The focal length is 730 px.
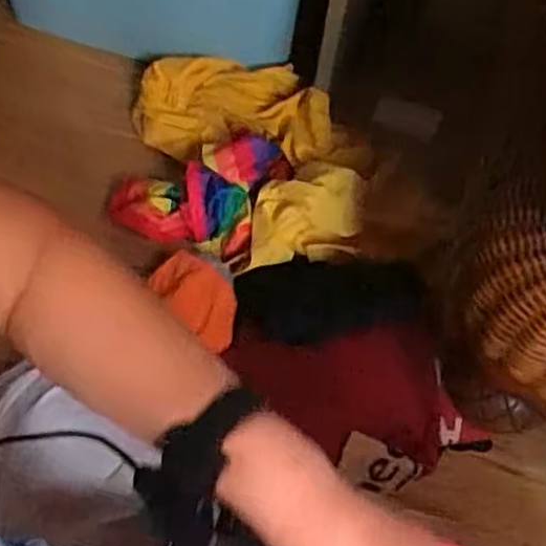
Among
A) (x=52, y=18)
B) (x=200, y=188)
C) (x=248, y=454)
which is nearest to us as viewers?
(x=248, y=454)

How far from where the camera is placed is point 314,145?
109.6 centimetres

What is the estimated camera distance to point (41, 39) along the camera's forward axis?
4.568 ft

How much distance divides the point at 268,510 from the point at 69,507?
1.238 feet

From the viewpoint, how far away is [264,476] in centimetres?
38.0

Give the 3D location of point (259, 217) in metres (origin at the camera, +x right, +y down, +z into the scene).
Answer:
(-0.020, -0.078, 1.024)

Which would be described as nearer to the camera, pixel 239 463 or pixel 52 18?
pixel 239 463

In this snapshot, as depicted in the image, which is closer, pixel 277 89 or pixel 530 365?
pixel 530 365

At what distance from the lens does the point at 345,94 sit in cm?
122.8

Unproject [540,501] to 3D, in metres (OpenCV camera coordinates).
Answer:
(0.316, 0.272, 0.894)

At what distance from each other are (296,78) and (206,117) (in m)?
0.16

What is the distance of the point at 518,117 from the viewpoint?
1178mm

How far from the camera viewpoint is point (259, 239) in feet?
3.25

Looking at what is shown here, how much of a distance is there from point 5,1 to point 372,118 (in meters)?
0.77

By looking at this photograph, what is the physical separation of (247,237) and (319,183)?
120 millimetres

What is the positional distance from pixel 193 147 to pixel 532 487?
2.216ft

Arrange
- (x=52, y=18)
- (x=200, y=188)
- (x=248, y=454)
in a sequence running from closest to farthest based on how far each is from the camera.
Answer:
(x=248, y=454) → (x=200, y=188) → (x=52, y=18)

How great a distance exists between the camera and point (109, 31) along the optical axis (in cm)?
142.4

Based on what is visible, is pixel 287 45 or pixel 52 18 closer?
pixel 287 45

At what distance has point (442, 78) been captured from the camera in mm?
1184

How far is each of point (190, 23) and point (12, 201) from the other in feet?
3.21

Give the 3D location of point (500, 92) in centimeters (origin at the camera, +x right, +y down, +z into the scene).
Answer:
(35.2, -28.0, 116.9)

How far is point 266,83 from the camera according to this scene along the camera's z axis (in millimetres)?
1182
